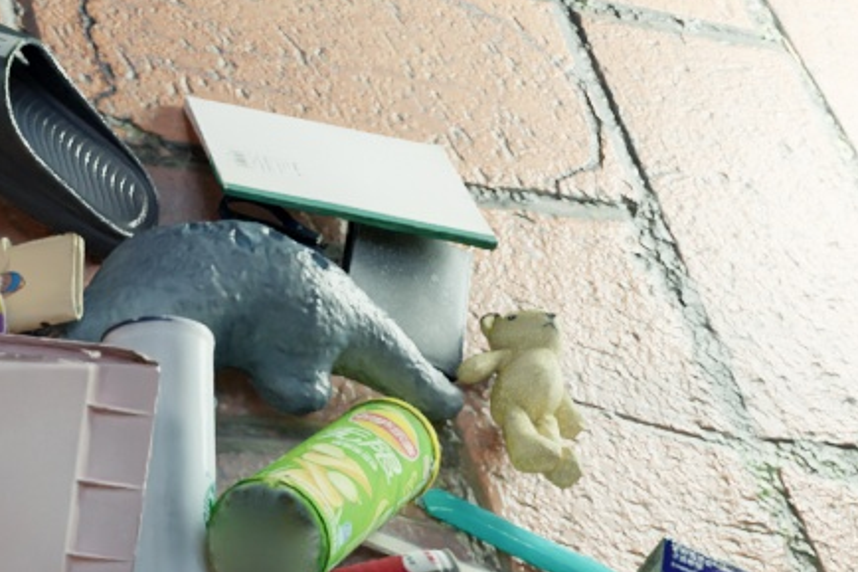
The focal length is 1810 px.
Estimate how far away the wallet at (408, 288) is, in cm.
126.7
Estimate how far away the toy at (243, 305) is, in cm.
115.1
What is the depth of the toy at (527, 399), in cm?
122.1
